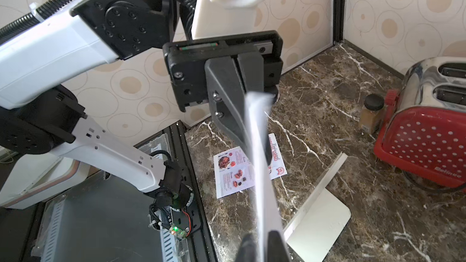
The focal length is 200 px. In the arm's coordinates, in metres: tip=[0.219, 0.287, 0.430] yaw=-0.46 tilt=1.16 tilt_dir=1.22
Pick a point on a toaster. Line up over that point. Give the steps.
Toaster: at (461, 99)
Going straight down, the gripper lands at: (261, 243)
Offset right in the picture ≈ 0.305 m
Offset up in the picture ≈ 0.244 m
Picture right, in the arm's axes = (cos(yaw), sin(yaw)) = (cos(-0.46), sin(-0.46)) = (0.896, -0.444)
Picture up, in the arm's axes = (-sin(yaw), cos(yaw)) = (0.444, 0.896)
Move = offset right * picture right + offset up * picture up = 0.305 * (0.896, -0.444) + 0.244 * (0.444, 0.896) = (0.382, 0.083) m
New position = tip + move = (0.219, 0.287) + (0.382, 0.083) = (0.601, 0.370) m
Distance to move = sqrt(0.382^2 + 0.083^2) = 0.391 m
Already lined up (within 0.02 m)? 0.391 >= 0.02, so no
